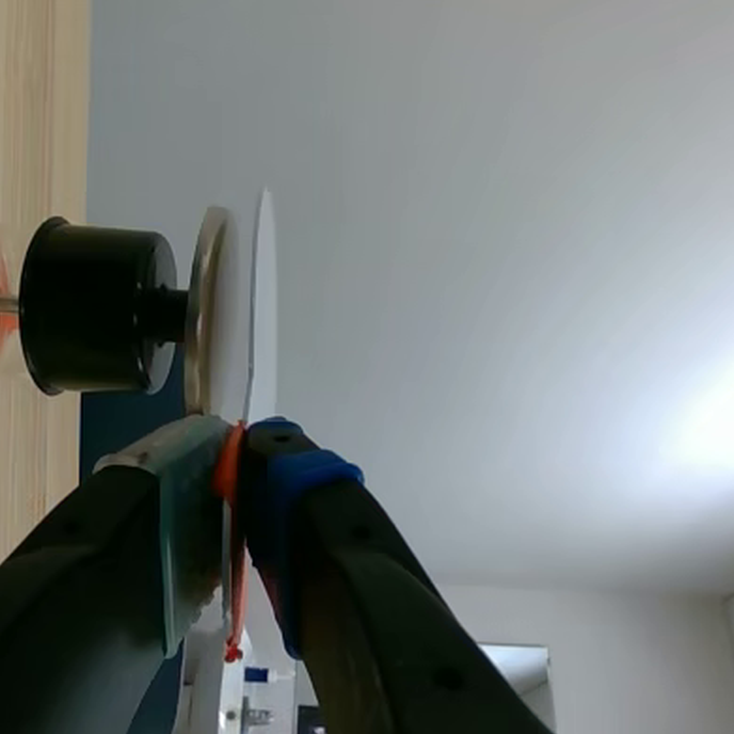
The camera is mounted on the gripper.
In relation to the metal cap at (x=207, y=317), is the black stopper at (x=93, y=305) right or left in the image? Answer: Left.
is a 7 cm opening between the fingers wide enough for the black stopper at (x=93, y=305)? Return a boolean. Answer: True
